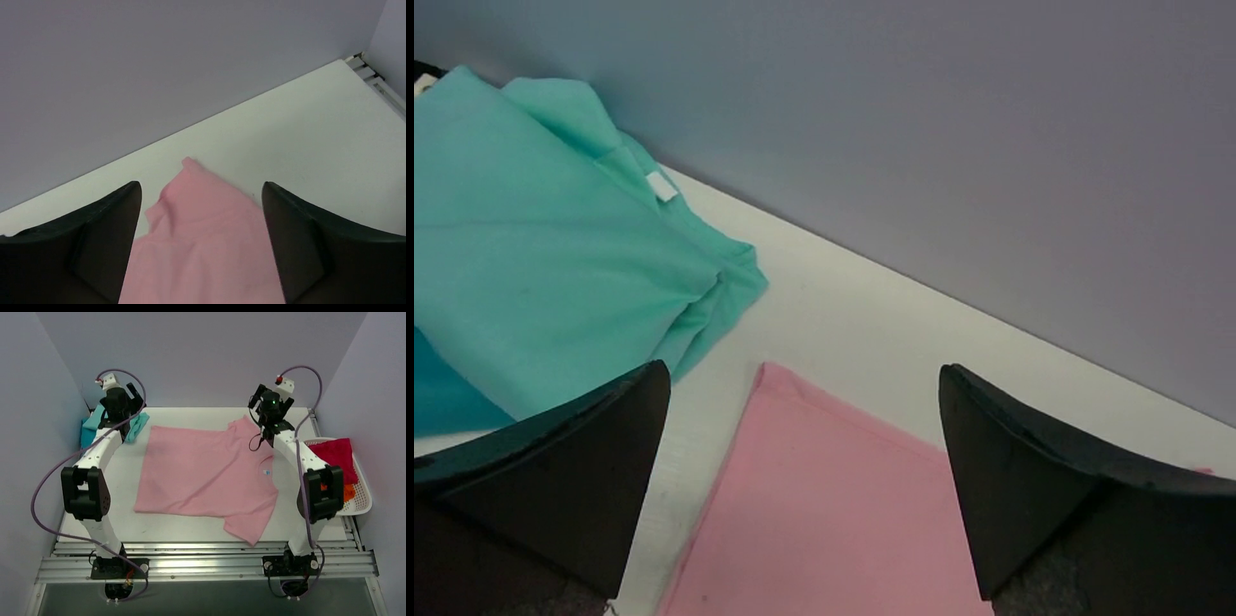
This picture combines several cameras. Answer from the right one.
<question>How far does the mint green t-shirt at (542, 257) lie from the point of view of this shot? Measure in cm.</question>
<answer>30.3 centimeters</answer>
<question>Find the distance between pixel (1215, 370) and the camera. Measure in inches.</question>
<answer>18.7 inches</answer>
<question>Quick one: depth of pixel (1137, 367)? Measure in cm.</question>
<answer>50.7 centimeters</answer>
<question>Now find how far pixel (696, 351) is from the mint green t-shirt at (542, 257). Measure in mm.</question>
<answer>119 millimeters</answer>
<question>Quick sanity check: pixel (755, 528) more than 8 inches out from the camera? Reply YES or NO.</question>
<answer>YES</answer>
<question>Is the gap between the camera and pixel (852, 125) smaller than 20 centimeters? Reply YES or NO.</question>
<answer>NO</answer>
